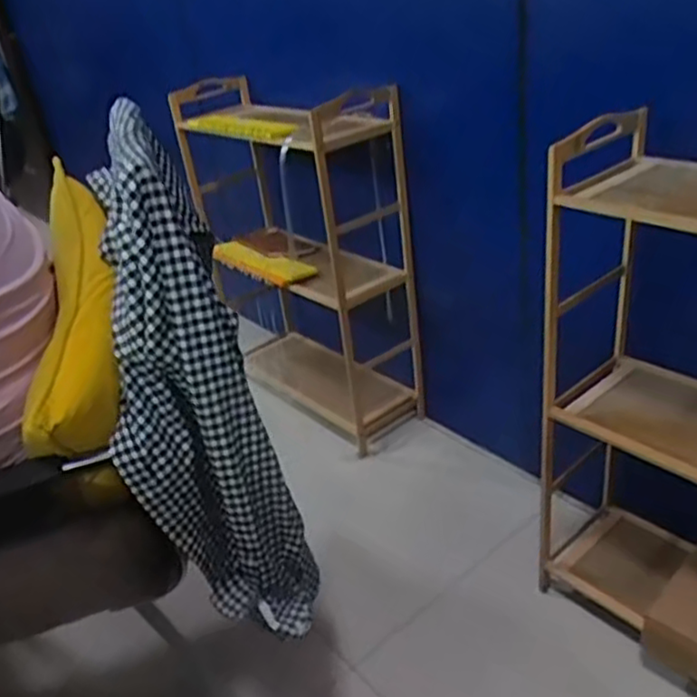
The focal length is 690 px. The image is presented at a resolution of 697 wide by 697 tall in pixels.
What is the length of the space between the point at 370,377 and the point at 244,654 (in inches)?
31.77

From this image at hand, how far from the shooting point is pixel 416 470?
1664mm

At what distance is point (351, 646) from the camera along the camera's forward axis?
4.180 feet

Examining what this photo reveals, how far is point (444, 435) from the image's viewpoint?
5.614 feet

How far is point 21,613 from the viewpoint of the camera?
91.4 cm

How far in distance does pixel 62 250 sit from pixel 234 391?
31.1 cm

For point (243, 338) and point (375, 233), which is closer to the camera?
point (375, 233)

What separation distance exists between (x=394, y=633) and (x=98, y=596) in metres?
0.787

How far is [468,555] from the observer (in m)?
1.551

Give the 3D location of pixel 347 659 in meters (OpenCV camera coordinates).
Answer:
(-0.002, 0.559, 1.245)

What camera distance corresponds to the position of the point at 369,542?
5.306 ft

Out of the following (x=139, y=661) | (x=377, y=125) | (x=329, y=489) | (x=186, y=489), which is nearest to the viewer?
(x=186, y=489)

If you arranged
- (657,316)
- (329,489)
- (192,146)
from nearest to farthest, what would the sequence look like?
(657,316)
(329,489)
(192,146)

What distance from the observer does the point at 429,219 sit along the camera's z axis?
56.41 inches

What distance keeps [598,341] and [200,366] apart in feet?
2.362

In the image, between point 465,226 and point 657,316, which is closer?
point 657,316

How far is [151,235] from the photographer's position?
0.723 m

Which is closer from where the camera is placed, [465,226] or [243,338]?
[465,226]

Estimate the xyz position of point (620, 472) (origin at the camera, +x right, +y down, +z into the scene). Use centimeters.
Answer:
(48.7, 22.1, 123.9)

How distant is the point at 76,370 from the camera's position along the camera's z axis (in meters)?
0.757

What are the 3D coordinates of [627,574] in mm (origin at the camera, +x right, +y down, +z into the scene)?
(519, 420, 1286)

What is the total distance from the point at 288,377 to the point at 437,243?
0.623 m

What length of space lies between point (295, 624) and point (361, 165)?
1.018 metres
